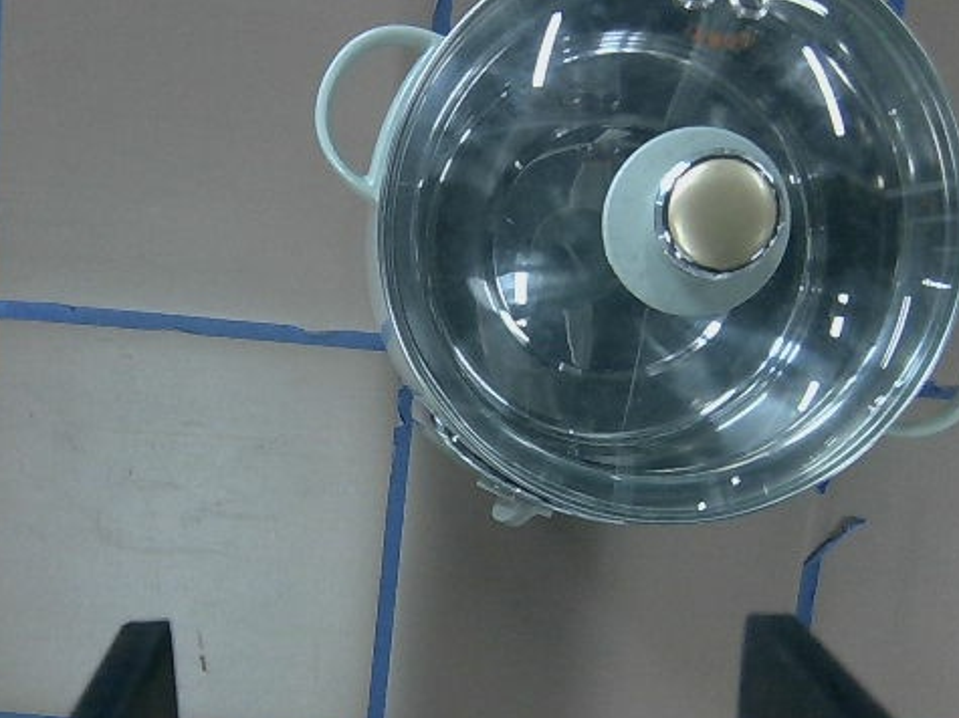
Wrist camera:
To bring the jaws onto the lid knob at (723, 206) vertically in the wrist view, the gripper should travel 7.4 cm up.
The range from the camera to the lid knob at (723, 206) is 31.9 cm.
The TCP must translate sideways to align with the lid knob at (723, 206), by 9.8 cm to the right.
